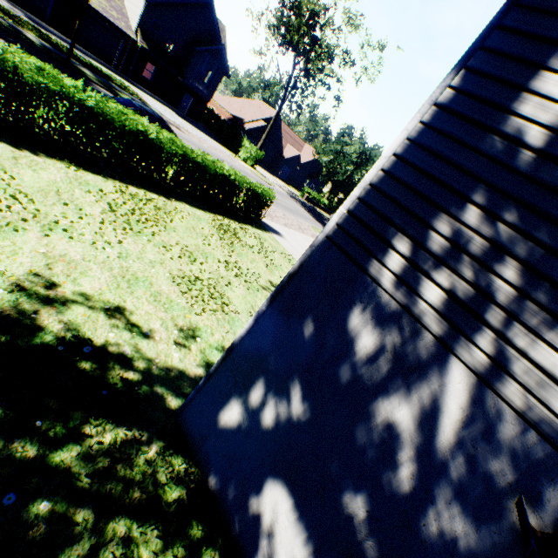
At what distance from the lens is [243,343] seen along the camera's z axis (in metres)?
3.58

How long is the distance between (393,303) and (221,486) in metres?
3.24

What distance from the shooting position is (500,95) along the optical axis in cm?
223

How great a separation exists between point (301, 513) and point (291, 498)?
0.16m

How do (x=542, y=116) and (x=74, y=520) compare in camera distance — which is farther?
(x=74, y=520)

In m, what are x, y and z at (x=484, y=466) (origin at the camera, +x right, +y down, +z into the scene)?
(1.57, 1.43, 2.13)

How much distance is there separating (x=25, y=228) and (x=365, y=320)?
6277 millimetres

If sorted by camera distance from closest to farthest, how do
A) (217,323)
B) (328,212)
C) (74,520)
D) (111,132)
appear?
(74,520) < (217,323) < (111,132) < (328,212)

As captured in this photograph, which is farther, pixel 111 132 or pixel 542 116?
pixel 111 132

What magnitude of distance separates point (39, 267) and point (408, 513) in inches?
244

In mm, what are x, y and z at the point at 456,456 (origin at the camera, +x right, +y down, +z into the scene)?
(1420, 1420, 2232)

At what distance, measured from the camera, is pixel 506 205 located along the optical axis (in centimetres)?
216

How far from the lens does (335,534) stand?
274 centimetres

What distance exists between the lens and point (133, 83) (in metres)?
29.3

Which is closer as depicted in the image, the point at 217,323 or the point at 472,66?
the point at 472,66

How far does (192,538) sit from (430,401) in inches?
122

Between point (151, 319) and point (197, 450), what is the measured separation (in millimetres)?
2603

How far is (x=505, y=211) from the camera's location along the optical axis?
2162mm

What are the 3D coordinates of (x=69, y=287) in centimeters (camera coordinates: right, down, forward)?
(-366, 14, 487)

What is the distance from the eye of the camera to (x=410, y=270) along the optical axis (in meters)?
2.52

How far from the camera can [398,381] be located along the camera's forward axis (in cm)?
252

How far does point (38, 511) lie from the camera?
2.69 m

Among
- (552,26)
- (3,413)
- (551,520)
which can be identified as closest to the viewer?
(551,520)
